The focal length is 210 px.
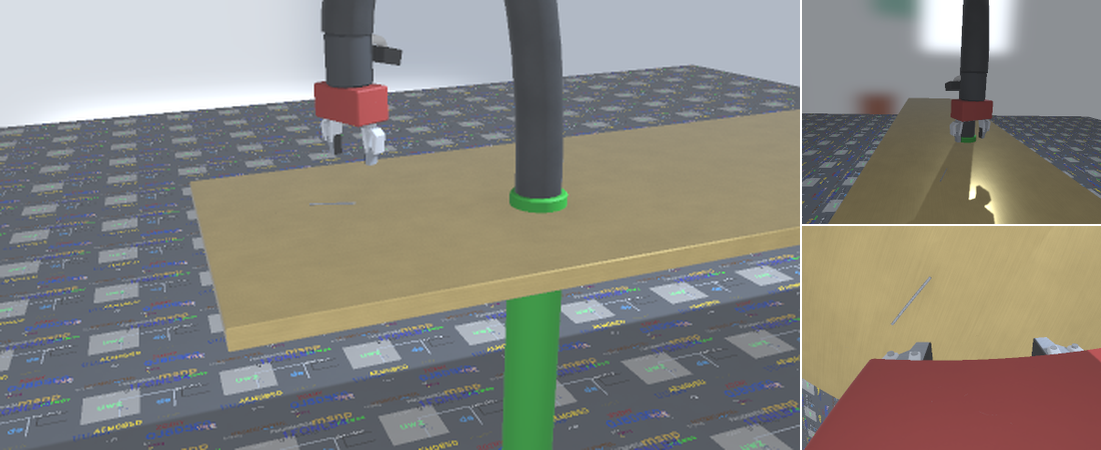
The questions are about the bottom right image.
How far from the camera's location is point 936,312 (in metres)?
0.233

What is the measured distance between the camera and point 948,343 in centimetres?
24.8

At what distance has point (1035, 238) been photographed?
7.50 inches

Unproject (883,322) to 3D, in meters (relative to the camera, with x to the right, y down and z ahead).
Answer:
(-0.082, -0.016, 0.244)

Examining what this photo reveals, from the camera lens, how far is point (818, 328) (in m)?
0.256

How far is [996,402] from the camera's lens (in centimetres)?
5.4

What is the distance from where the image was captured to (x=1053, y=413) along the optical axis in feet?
0.153

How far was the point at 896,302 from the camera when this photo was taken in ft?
0.759

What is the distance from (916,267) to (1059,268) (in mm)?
159

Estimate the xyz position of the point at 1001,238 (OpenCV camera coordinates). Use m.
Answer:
(0.052, -0.102, 0.194)

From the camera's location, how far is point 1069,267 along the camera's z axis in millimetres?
200

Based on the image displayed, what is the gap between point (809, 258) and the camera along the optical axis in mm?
217

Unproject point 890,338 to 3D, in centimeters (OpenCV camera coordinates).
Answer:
(-7.5, 0.2, 25.1)
